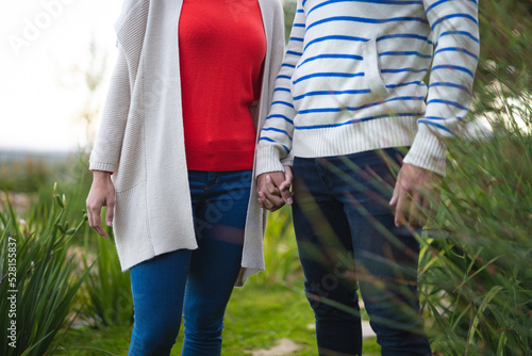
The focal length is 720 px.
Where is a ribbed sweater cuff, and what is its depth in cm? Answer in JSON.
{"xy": [427, 150], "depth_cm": 170.7}
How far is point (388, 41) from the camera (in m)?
1.860
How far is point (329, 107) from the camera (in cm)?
190.8
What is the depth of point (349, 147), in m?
1.873
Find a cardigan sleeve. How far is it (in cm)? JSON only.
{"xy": [113, 119], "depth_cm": 200.7}
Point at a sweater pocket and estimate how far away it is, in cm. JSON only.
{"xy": [373, 69], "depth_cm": 183.0}
